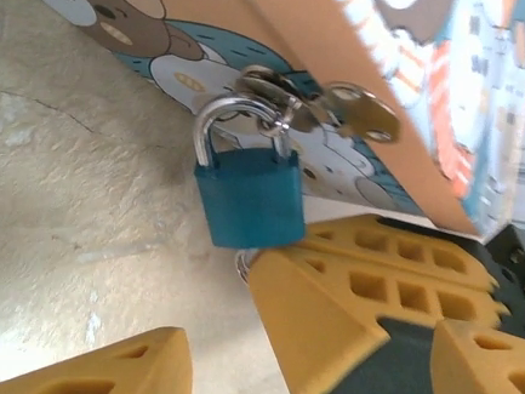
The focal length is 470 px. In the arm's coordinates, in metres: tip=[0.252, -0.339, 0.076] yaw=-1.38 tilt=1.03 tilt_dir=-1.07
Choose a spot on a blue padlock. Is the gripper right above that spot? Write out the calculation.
Blue padlock: at (251, 200)
Where the gripper would land: (120, 278)
Offset right in the image ≈ 0.013 m
Offset up in the image ≈ 0.024 m
Image right, in the arm's axes = (cos(yaw), sin(yaw)) = (cos(-1.38), sin(-1.38)) = (0.190, -0.982)
Image up, in the arm's axes = (-sin(yaw), cos(yaw)) = (0.982, 0.190)
Move = offset right * image right + offset up * image up = 0.013 * (0.190, -0.982) + 0.024 * (0.982, 0.190) = (0.026, -0.008) m
New position = tip + move = (0.252, -0.339) + (0.026, -0.008) = (0.278, -0.347) m
Distance to move = sqrt(0.026^2 + (-0.008)^2) = 0.027 m
Lined up (within 0.02 m)? 0.027 >= 0.02, so no
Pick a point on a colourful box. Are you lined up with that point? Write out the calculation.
Colourful box: at (284, 20)
Where the gripper would land: (120, 278)
Offset right in the image ≈ -0.011 m (measured parallel to the ground, though from here the point appears right of the landing spot)
Offset up in the image ≈ 0.061 m
Image right, in the arm's axes = (cos(yaw), sin(yaw)) = (cos(-1.38), sin(-1.38)) = (0.190, -0.982)
Image up, in the arm's axes = (-sin(yaw), cos(yaw)) = (0.982, 0.190)
Move = offset right * image right + offset up * image up = -0.011 * (0.190, -0.982) + 0.061 * (0.982, 0.190) = (0.058, 0.022) m
New position = tip + move = (0.252, -0.339) + (0.058, 0.022) = (0.310, -0.317) m
Distance to move = sqrt(0.058^2 + 0.022^2) = 0.062 m
Lined up (within 0.02 m)? 0.062 >= 0.02, so no
